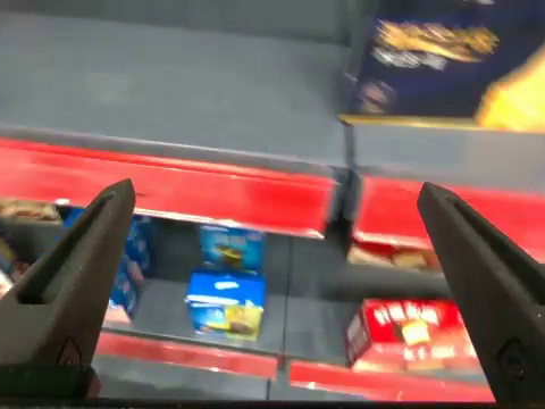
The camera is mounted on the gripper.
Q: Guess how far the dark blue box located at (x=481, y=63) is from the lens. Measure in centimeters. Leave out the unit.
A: 20.6
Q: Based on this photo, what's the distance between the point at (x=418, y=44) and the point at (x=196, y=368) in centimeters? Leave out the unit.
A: 54.5
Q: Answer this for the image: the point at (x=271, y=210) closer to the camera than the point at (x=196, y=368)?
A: Yes.
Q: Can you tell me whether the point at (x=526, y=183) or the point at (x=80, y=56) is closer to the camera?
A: point at (x=526, y=183)
